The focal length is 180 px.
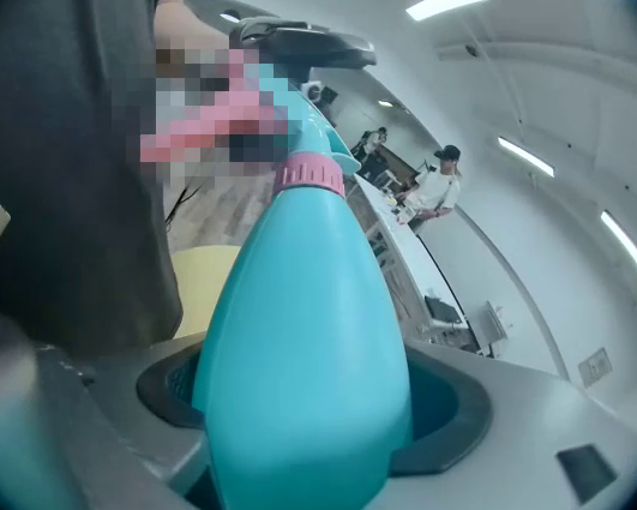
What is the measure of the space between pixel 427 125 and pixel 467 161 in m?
1.636

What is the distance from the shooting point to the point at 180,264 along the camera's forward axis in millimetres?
384

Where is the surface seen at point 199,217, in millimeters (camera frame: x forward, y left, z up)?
(1420, 1062, 323)

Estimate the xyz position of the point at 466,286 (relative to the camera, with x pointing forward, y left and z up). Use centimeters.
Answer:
(359.3, -340.4, -76.3)

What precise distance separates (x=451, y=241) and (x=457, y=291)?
127.0cm

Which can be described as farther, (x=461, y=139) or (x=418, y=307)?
(x=461, y=139)

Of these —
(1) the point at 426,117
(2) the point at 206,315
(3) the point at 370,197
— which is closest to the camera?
(2) the point at 206,315

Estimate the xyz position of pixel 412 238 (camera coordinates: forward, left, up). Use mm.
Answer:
(1554, -848, 143)

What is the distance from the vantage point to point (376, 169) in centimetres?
420.1

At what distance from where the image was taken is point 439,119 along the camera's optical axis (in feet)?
10.223

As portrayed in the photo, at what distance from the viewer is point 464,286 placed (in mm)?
3618

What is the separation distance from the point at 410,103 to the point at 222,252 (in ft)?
15.275

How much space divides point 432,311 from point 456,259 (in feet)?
13.712

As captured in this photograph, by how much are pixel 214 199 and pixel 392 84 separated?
13.226ft

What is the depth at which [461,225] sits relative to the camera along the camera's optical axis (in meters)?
4.029

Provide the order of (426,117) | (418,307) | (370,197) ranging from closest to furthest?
1. (418,307)
2. (370,197)
3. (426,117)

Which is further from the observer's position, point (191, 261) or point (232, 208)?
point (232, 208)

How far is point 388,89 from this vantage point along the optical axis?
9.130ft

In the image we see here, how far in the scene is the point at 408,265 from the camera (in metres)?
1.091

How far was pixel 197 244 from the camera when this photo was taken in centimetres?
126.4

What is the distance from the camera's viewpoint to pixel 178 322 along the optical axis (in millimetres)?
305

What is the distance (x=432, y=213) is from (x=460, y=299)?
3029mm

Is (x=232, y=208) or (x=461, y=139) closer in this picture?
(x=232, y=208)
